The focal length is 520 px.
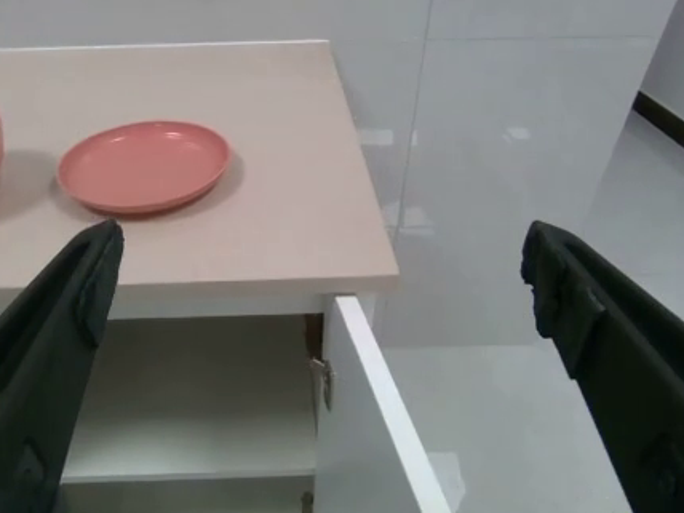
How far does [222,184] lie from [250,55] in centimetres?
37.2

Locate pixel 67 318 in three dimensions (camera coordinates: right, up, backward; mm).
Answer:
(-48, -11, -86)

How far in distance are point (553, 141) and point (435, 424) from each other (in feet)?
2.077

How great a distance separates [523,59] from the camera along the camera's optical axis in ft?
3.047

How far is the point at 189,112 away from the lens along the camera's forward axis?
0.620 metres

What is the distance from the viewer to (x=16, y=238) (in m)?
0.422

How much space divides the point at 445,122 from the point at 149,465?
76.7 centimetres

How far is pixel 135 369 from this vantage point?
2.448ft

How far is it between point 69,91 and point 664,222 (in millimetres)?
1634

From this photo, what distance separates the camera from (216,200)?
479mm

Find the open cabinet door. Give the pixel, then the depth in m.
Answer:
(381, 406), 0.348 m

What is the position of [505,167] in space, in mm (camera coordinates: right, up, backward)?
(328, 182, -1096)

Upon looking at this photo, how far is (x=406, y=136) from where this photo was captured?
1015 millimetres

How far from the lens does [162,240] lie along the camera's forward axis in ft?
1.405

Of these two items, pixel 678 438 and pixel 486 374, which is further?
pixel 486 374

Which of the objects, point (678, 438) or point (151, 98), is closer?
point (678, 438)

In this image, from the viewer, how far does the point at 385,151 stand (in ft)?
3.390

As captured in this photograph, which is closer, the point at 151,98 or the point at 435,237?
the point at 151,98
